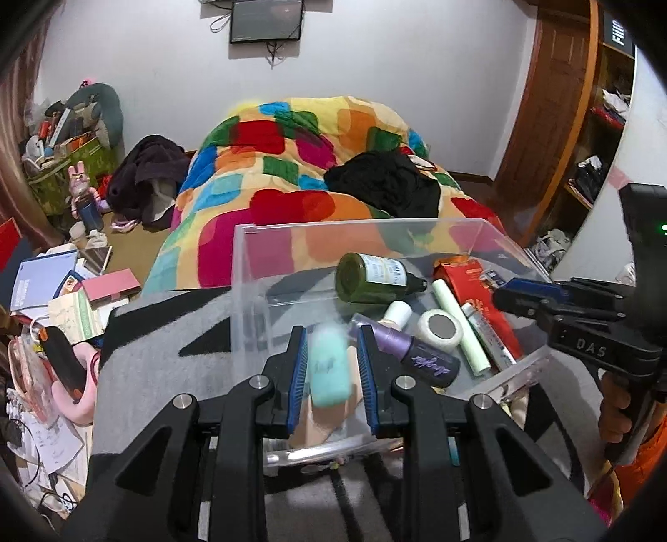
Input: Does the photo show a teal bottle?
Output: yes
Input: Where in the image do you see the purple tube, and how far from the camera (in millimetres)?
Output: 421,355, 163 millimetres
Input: Give a pixel on a green bottle, and its distance along the optical axis in millimetres.
Output: 375,277, 197 millimetres
